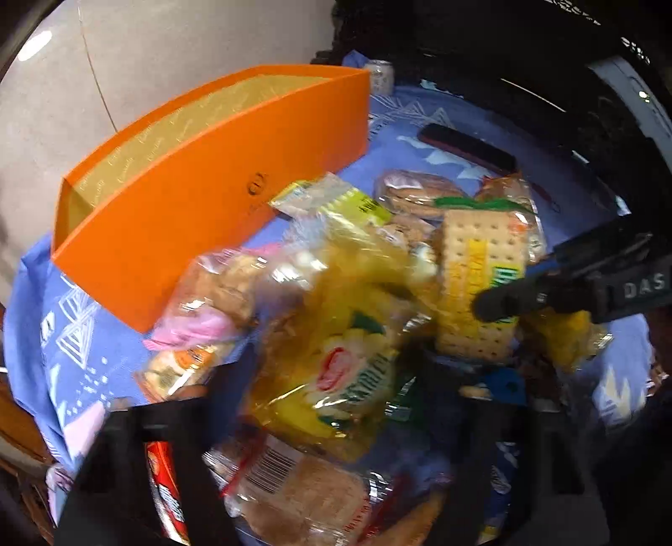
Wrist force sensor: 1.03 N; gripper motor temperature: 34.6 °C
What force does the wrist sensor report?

1.03 N

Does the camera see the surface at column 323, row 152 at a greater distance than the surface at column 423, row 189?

yep

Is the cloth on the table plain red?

No, the cloth is blue with a pale pattern.

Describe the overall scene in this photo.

A table with a blue patterned cloth is crowded with packaged snacks, including crackers and yellow plastic packs, beside an open orange box. A phone and a can sit toward the back. Dark gripper jaws show at the bottom, and another black gripper reaches in from the right.

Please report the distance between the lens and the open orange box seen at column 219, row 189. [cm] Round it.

17

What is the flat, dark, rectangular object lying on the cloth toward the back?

It looks like a mobile phone.

